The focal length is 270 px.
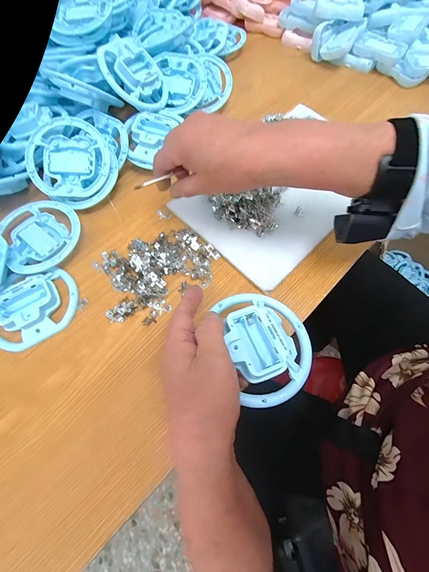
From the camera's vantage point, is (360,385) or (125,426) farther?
(360,385)

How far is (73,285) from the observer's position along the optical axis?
32.5 cm

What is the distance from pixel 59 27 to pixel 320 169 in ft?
1.630

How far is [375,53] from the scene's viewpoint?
502mm

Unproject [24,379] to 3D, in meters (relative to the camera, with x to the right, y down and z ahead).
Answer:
(-0.199, 0.097, 0.282)

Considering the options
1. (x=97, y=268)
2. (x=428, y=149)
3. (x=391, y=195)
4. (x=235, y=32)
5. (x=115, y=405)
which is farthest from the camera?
(x=235, y=32)

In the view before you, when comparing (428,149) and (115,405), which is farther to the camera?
(115,405)

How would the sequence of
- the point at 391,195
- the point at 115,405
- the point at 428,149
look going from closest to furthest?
the point at 428,149
the point at 391,195
the point at 115,405

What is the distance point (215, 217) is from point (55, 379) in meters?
0.260

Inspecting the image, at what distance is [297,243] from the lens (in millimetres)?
346

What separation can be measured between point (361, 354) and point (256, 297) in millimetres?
351

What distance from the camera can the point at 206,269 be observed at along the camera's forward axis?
0.335 m

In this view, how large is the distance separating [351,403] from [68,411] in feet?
1.032

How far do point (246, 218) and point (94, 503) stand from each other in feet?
1.107

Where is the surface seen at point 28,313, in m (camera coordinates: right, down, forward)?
(-0.205, 0.031, 0.297)

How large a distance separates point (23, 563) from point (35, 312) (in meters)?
0.219

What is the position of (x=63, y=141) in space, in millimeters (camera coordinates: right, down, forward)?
(-203, -194, 362)

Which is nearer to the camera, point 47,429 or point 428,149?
point 428,149

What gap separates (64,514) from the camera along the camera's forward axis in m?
0.239

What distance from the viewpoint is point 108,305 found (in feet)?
1.037

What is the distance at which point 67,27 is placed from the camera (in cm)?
43.0

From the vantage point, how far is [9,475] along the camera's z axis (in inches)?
9.74

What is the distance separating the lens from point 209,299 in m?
0.318
